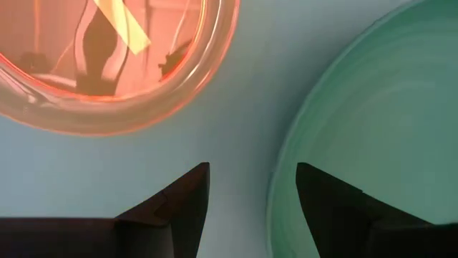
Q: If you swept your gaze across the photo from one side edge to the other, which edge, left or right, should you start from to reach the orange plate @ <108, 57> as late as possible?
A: right
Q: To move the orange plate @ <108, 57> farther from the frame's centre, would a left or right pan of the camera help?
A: right
